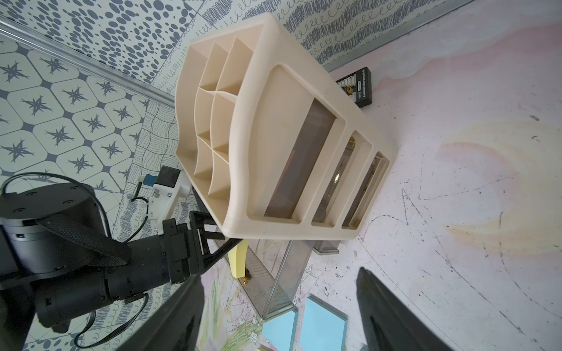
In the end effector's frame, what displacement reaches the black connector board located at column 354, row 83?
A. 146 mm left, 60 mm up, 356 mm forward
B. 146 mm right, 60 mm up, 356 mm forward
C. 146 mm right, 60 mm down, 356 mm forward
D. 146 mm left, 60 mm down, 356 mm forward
B. 146 mm right, 60 mm up, 356 mm forward
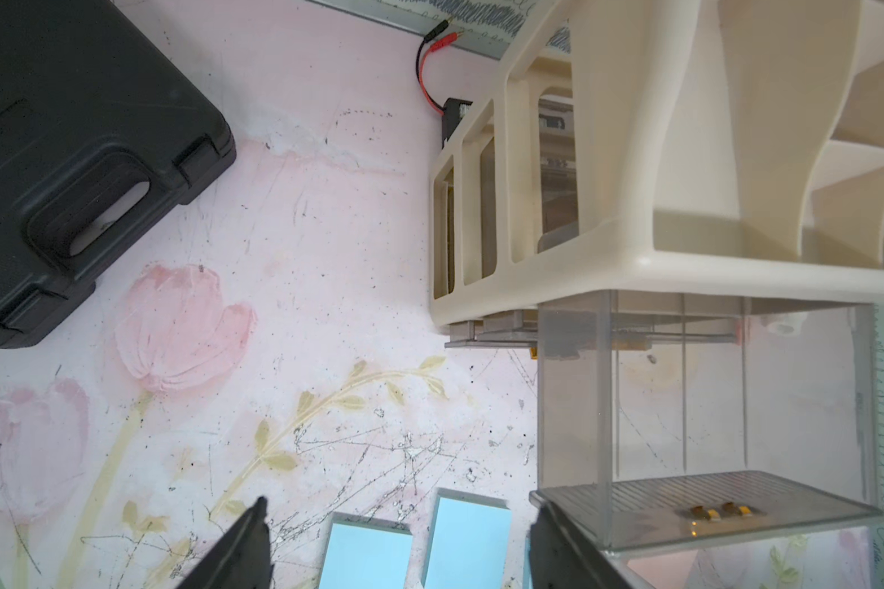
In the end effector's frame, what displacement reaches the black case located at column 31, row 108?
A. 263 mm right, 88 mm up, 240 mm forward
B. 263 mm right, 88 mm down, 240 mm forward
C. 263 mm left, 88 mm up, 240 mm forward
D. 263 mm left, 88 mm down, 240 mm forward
C. 263 mm left, 88 mm up, 240 mm forward
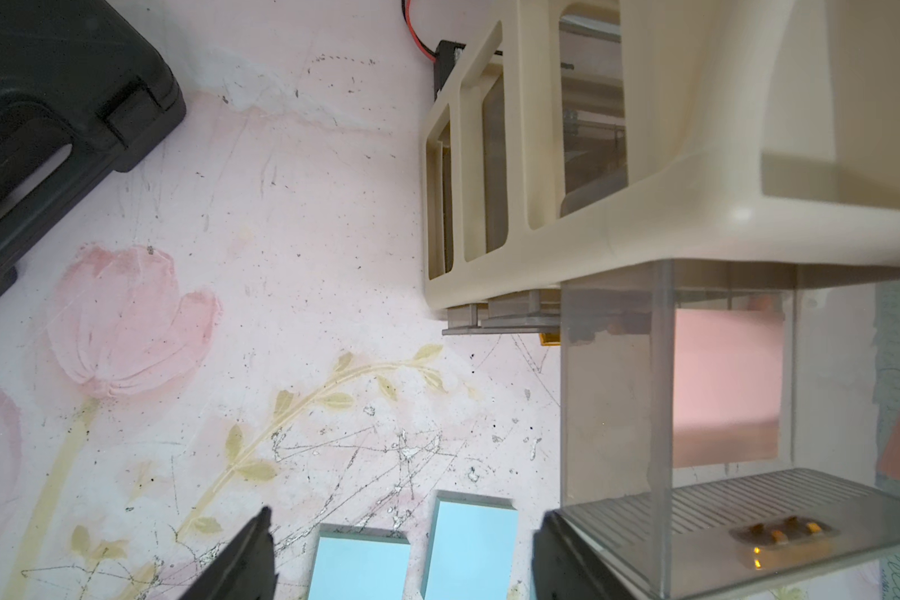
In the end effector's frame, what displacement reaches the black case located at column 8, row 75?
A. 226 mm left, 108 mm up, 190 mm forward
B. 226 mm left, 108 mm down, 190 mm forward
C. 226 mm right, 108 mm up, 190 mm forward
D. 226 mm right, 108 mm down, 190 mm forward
A. 226 mm left, 108 mm up, 190 mm forward
